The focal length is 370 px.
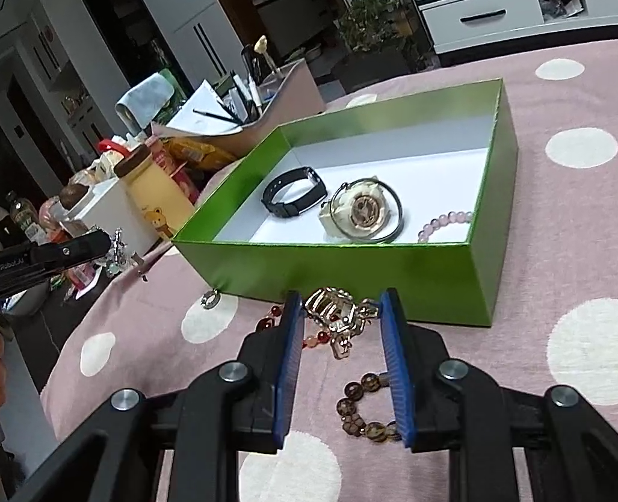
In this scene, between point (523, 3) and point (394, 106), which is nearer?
point (394, 106)

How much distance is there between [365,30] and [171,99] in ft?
4.898

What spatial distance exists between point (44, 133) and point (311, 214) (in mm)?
5167

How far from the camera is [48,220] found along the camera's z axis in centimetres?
69.9

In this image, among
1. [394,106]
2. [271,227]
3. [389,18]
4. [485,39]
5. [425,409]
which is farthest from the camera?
[389,18]

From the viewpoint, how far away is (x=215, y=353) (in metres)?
0.309

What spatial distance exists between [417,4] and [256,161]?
1635 mm

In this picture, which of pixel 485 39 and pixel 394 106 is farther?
pixel 485 39

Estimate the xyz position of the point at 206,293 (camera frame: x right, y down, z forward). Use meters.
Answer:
(-0.108, 0.046, 0.377)

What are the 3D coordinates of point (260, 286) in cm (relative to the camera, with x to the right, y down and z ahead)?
(-4.1, 3.0, 30.8)

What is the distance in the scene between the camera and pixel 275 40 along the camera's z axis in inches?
113.63

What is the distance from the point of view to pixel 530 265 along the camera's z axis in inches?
8.56

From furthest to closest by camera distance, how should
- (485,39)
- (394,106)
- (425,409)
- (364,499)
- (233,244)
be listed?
(485,39) → (394,106) → (233,244) → (364,499) → (425,409)

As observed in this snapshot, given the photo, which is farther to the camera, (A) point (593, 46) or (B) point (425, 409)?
(A) point (593, 46)

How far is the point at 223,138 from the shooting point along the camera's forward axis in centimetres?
57.2

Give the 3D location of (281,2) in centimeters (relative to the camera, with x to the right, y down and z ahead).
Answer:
(-30.6, -228.5, 287.9)

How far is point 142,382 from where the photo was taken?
0.326 m

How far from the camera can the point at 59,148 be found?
392.7cm

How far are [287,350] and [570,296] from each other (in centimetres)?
18.8

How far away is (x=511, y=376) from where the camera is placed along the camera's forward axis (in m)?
0.175

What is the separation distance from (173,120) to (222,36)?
2296 millimetres

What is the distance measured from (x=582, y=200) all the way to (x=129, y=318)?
49.7 cm

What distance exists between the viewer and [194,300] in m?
0.387
